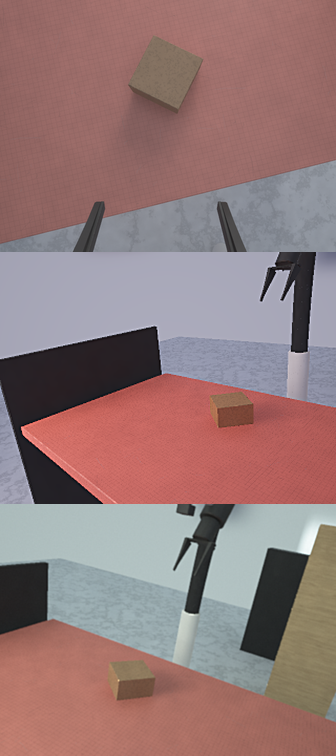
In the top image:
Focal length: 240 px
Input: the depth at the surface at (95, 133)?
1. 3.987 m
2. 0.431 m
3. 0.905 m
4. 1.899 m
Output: 2
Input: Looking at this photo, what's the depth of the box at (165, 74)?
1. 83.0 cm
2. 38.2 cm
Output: 2
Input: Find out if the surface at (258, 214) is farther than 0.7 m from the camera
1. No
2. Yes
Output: 2
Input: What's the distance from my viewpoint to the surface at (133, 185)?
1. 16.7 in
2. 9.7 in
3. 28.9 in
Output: 1
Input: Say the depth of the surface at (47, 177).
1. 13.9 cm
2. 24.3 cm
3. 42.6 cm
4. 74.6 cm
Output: 3
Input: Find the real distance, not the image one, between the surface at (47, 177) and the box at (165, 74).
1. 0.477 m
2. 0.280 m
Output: 2
